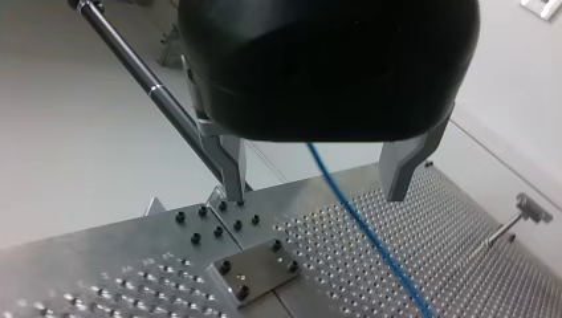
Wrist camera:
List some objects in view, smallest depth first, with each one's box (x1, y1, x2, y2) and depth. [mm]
metal plate: [0, 207, 239, 317]; 353 mm
black bolt: [236, 285, 249, 301]; 370 mm
black bolt: [219, 261, 232, 276]; 383 mm
metal plate: [211, 240, 301, 306]; 397 mm
black metal pole: [69, 0, 223, 183]; 646 mm
metal plate: [216, 166, 562, 317]; 706 mm
metal clamp: [485, 193, 553, 246]; 714 mm

